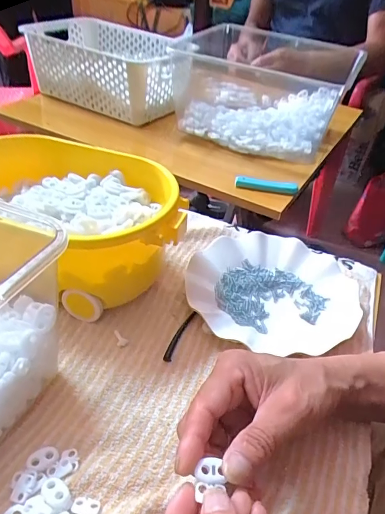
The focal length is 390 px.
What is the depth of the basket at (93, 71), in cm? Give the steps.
Edge pixels: (30, 56), (172, 79)
Actual span ≈ 30.1 cm
Span in the image = √((172 - 30)² + (79 - 56)²) = 144 px
Distance = focal length × actual span / span in the image = 390 × 30.1 / 144 = 81.5 cm
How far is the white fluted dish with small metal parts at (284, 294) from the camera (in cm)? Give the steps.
Edge pixels: (184, 278), (363, 312)
Actual span ≈ 20.2 cm
Span in the image = √((363 - 184)² + (312 - 278)²) = 182 px
Distance = focal length × actual span / span in the image = 390 × 20.2 / 182 = 43.3 cm
